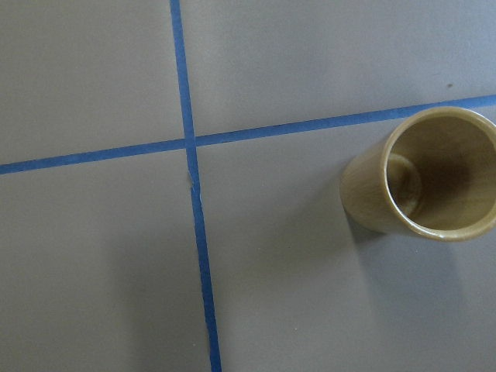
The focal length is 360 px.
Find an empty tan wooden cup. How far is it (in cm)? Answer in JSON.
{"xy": [418, 174], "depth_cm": 33.5}
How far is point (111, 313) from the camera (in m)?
0.350
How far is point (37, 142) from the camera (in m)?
0.366
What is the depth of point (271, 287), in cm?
34.4
